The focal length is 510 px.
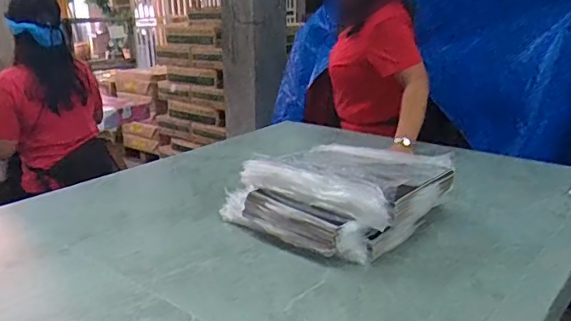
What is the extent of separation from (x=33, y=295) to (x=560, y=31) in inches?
84.12

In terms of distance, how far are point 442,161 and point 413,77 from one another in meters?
0.572

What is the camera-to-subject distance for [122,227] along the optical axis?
1.194 meters

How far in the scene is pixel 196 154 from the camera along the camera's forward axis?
1.748m

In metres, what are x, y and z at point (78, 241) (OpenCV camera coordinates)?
(-0.471, 0.184, 1.122)

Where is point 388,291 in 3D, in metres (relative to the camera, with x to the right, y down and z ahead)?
(0.183, 0.234, 0.909)

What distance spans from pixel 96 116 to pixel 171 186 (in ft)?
2.565

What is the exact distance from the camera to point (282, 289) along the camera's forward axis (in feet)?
2.941

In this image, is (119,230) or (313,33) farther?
(313,33)

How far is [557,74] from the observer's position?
1818 mm

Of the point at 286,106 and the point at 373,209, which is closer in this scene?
the point at 373,209

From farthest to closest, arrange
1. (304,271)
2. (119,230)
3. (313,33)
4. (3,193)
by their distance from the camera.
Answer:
(313,33) > (3,193) > (119,230) > (304,271)

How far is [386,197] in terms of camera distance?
973mm

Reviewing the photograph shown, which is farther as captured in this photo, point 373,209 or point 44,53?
point 44,53

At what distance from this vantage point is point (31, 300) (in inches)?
34.35

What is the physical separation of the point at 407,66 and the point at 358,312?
1068 millimetres

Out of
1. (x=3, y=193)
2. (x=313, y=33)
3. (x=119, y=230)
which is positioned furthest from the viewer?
(x=313, y=33)

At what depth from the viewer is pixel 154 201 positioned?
139.4 cm

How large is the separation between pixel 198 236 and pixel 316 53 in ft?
4.744

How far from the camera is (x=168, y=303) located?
2.835ft

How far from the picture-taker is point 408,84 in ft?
5.738

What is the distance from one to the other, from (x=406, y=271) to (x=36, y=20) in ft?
4.927

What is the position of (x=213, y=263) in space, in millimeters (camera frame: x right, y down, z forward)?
(-147, 209, 1012)
